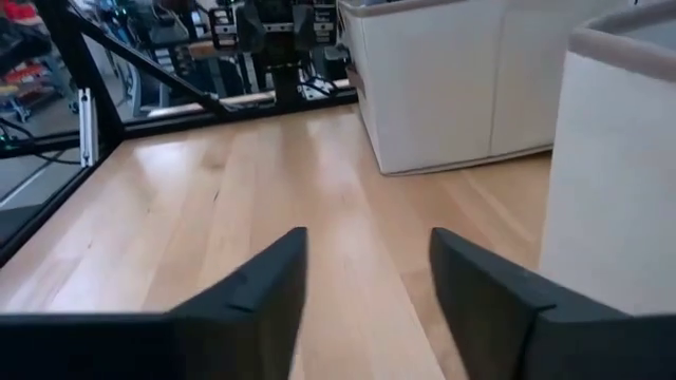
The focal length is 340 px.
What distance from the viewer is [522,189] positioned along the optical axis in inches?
15.72

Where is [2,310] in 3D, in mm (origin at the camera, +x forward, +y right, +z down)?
(325, -321, 117)

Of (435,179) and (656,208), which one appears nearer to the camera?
(656,208)

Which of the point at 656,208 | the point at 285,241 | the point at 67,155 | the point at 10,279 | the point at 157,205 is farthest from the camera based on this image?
the point at 67,155

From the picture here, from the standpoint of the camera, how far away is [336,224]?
0.383m

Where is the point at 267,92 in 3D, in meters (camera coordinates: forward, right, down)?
(0.767, -0.160, -0.216)

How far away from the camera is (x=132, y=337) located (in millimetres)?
34

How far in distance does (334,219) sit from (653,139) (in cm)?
29.8

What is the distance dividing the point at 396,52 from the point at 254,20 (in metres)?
0.218

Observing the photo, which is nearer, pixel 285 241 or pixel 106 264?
pixel 285 241

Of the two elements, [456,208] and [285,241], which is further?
[456,208]

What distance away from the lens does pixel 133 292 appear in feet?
1.072

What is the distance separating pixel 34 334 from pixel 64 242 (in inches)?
19.13

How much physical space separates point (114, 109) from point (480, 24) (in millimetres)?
677

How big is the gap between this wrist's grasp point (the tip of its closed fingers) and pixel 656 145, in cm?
11.4

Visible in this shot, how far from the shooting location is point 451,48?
36.1cm

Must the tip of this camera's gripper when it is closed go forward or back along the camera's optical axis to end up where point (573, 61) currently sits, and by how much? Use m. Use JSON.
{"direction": "forward", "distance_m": 0.046}

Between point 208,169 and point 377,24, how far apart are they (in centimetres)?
33.4

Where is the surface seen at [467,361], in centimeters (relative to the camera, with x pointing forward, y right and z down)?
(8.1, 3.1, 4.1)

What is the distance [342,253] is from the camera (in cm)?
34.3

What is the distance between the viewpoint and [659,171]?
0.128m

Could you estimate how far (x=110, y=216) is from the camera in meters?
0.448

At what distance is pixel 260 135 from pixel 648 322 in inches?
24.58

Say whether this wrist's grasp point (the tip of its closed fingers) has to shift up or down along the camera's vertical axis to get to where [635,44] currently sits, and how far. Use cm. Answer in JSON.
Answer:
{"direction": "up", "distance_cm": 7.1}

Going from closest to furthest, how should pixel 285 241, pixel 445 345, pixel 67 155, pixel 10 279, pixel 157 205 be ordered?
1. pixel 285 241
2. pixel 445 345
3. pixel 10 279
4. pixel 157 205
5. pixel 67 155

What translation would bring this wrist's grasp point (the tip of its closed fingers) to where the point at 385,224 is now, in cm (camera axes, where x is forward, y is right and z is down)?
(26.5, 3.9, 2.0)

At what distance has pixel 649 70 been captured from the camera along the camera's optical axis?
120mm
